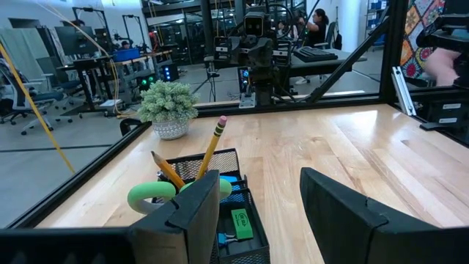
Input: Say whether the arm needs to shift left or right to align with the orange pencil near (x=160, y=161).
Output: left
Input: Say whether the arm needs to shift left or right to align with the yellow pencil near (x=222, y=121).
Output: left
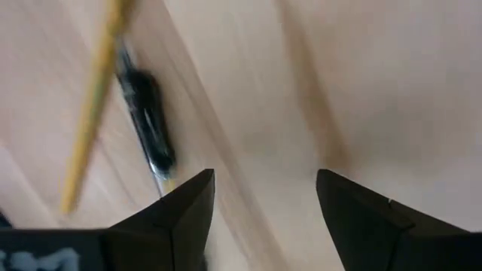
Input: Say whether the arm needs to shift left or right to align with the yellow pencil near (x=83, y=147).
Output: left
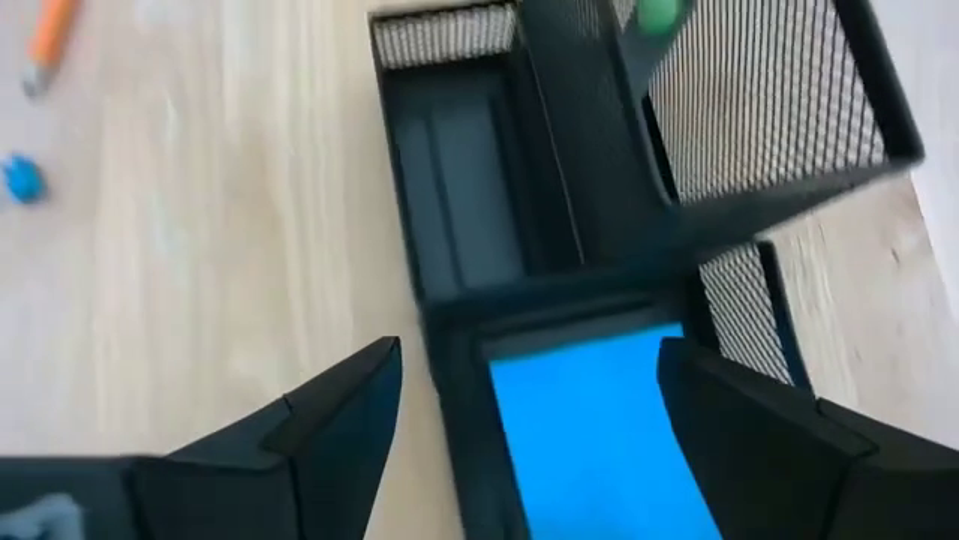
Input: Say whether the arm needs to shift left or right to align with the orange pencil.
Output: left
